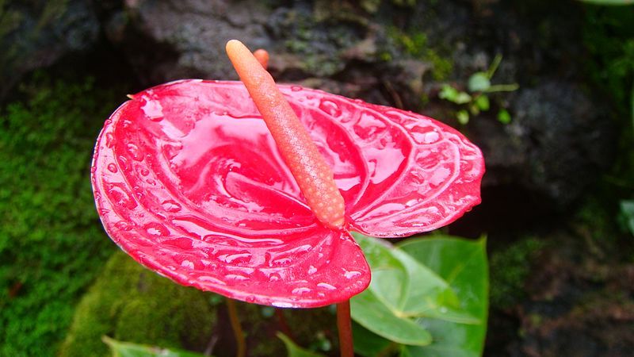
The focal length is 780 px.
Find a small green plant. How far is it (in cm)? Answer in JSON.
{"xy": [478, 94], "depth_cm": 37.2}
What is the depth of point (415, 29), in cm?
37.2
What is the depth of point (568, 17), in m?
0.400
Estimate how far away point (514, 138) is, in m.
0.375
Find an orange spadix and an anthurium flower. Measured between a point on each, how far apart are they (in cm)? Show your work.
Orange spadix: pixel (290, 138), depth ≈ 22.9 cm
Anthurium flower: pixel (250, 197), depth ≈ 23.8 cm
Difference across the image ≈ 2.1 cm
Depth difference = 23.8 − 22.9 = 0.9 cm
Straight-line distance = √(difference across the image² + depth difference²) = √(2.1² + 0.9²) = 2.3 cm
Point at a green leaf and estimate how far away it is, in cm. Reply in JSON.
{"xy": [402, 295], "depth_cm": 30.4}
